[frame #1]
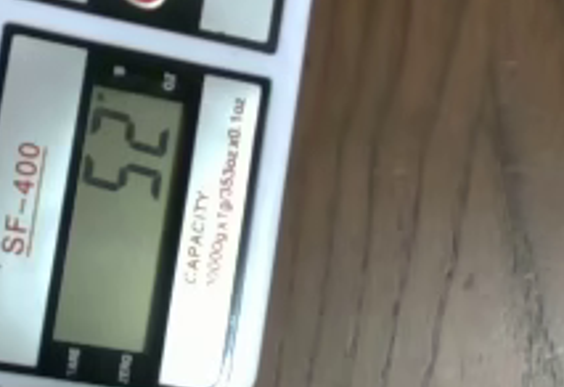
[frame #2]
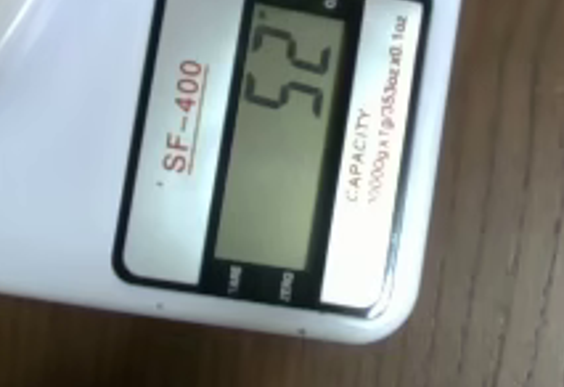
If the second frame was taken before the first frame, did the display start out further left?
no
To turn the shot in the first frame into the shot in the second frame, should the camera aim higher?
no
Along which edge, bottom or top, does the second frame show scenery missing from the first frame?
bottom
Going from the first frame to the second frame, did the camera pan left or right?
left
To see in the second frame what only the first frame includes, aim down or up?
up
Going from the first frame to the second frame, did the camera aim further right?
no
